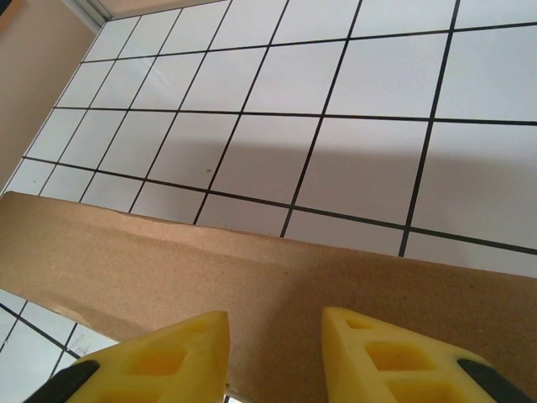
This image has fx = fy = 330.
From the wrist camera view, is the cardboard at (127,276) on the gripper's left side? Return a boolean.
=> True
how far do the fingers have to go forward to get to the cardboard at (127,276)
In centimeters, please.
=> 3.7 cm.
